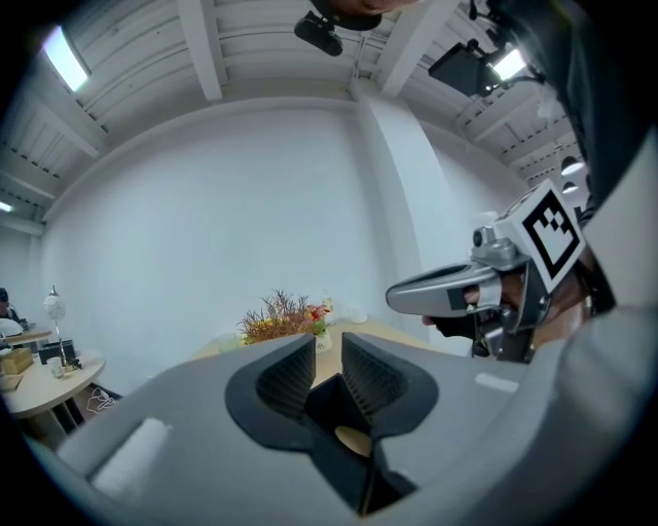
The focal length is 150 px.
Q: Range to point (397, 240), in centimetres? Digits only.
A: 114.1
Q: Range to point (230, 148), in centimetres? Digits only.
A: 93.3
Q: Range to point (252, 284), in centimetres? Digits only.
A: 90.2
Q: Range to point (460, 291), in centimetres? Digits only.
A: 9.2
Q: Range to point (440, 246), in centimetres? Digits only.
A: 93.2
